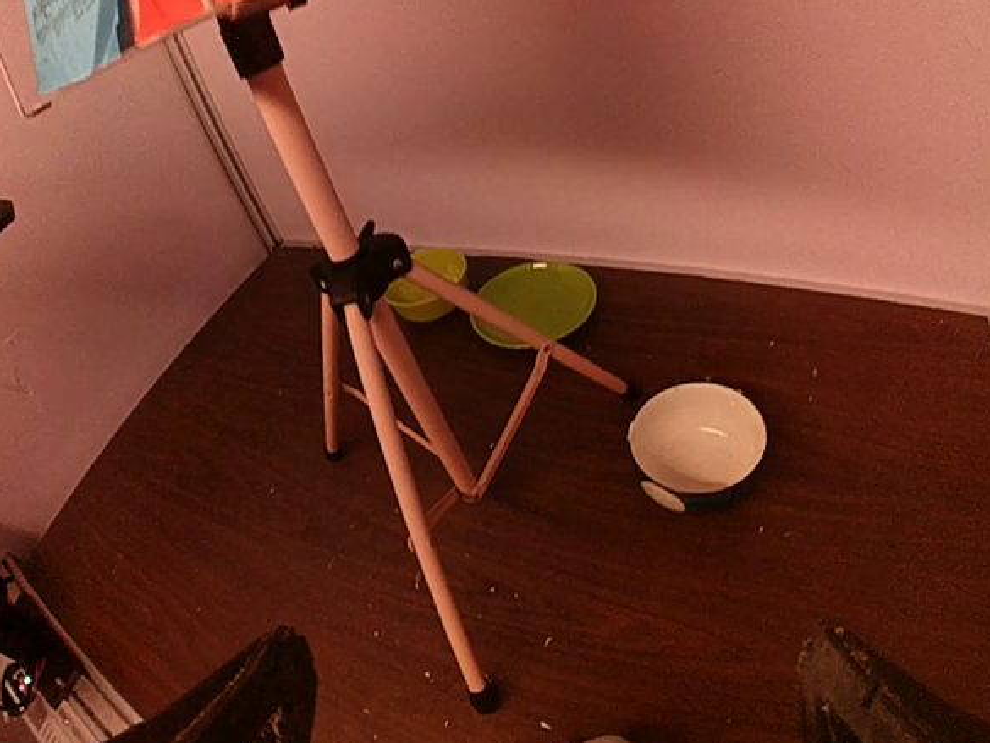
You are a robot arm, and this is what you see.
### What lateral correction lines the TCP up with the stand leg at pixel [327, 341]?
Left: 15.6cm.

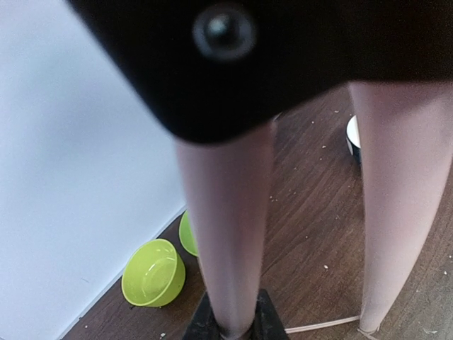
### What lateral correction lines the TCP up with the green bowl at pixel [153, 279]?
Left: 13.6cm.

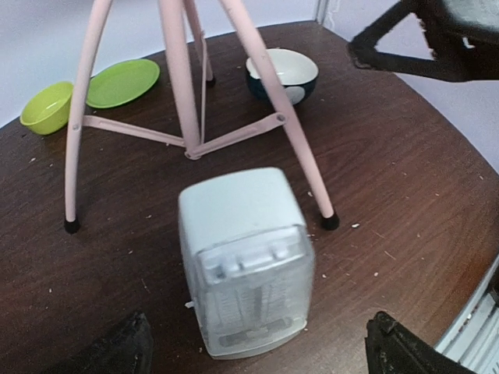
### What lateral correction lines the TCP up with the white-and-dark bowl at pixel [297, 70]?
Right: 6.3cm.

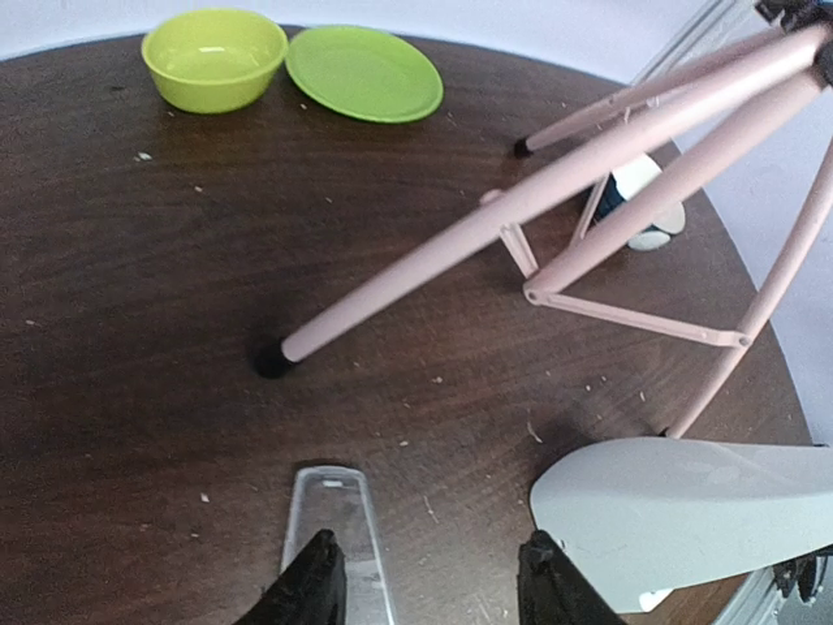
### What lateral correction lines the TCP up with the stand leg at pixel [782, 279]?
Right: 18.5cm.

